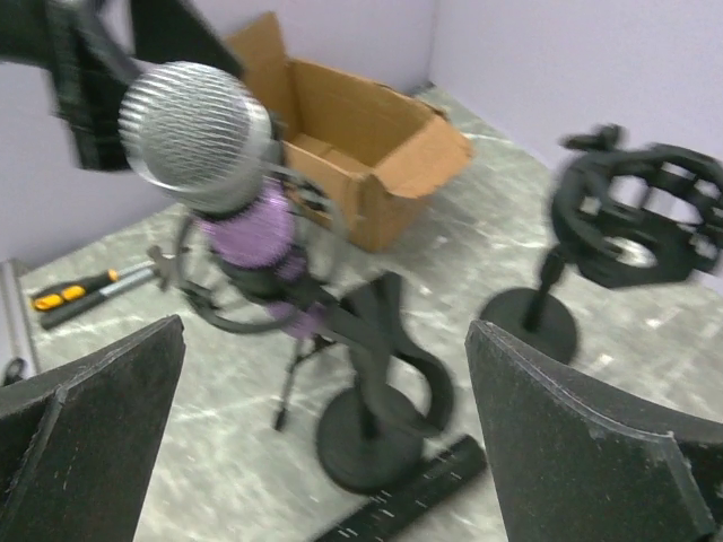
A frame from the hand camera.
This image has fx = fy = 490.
Prompt: At what distance from the camera does point column 69, row 265 appear, in millimeters?
Response: 643

Prompt: At what distance from the camera does point column 567, row 193 appear, in millimeters?
Response: 301

Prompt: At what distance from the camera does point column 585, row 88 appear, in millimeters?
Response: 607

Prompt: At what distance from the camera does point column 334, row 313 appear, in millimeters?
Response: 272

Prompt: At what distance from the camera does point column 711, row 506 appear, in millimeters?
Response: 55

Prompt: At what distance from the camera does point column 432, row 446 appear, in millimeters?
Response: 483

Prompt: Estimate depth: point column 278, row 486. Give it in millimeters.
Response: 467

Prompt: What is the direct line distance between point column 432, row 446 and point column 334, row 313, in millimeters?
Response: 271

